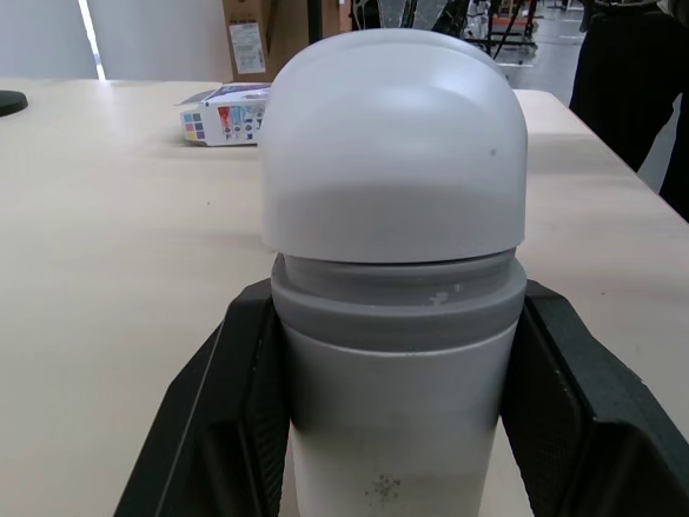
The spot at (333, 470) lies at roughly 8 cm from the camera.
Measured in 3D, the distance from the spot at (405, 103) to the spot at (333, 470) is 6 cm.
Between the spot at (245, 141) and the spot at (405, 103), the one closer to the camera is the spot at (405, 103).
